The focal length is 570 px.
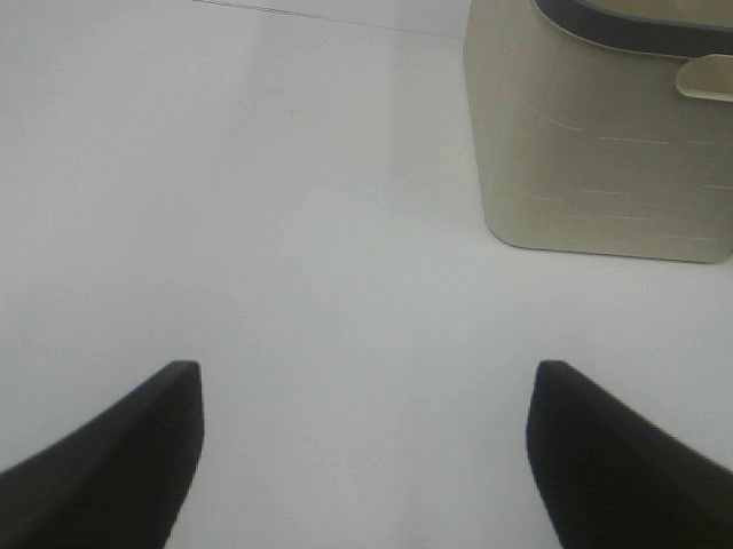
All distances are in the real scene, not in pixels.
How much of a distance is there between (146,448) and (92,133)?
19.47 inches

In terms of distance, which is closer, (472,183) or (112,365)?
(112,365)

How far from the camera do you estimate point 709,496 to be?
0.072 metres

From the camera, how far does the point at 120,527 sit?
0.083 m

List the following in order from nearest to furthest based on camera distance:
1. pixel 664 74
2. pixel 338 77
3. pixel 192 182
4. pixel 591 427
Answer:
pixel 591 427
pixel 664 74
pixel 192 182
pixel 338 77

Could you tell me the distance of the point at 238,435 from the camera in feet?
1.159

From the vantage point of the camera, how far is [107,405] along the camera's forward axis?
14.10 inches

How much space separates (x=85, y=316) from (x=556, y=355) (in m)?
0.328

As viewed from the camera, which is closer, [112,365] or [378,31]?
[112,365]

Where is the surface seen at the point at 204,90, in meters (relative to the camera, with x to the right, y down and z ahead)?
(-0.160, -0.162, 0.570)

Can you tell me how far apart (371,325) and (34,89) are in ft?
1.329

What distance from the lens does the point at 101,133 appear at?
0.517 m

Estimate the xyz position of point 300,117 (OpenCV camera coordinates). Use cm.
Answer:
(-6.4, -13.4, 55.7)

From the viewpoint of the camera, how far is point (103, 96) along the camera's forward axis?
1.807ft

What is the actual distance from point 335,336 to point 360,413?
0.193 ft

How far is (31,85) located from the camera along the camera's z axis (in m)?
0.553

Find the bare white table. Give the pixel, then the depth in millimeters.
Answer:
[288,229], 463 millimeters

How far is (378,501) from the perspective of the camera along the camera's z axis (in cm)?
33.4
